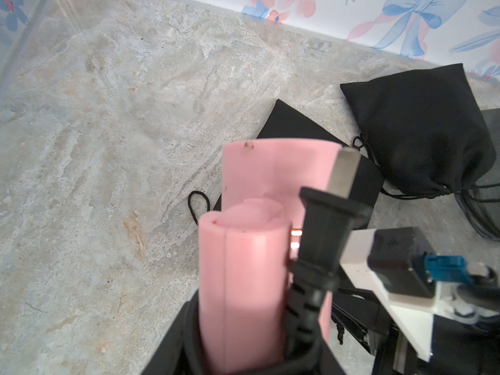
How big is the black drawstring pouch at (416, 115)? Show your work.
Real size: about 19.2 cm
Opposite edges: (400, 72), (447, 194)
Size in pixels = sqrt((447 - 400)^2 + (194 - 72)^2) = 131 px
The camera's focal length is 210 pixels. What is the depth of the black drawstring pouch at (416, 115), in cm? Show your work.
Distance = focal length * real size / size in pixels = 210 * 19.2 / 131 = 30.8 cm
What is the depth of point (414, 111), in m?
0.311
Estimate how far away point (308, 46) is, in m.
0.413
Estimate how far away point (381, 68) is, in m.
0.435
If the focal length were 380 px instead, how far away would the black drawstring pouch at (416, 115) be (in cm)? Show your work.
Distance = focal length * real size / size in pixels = 380 * 19.2 / 131 = 55.7 cm
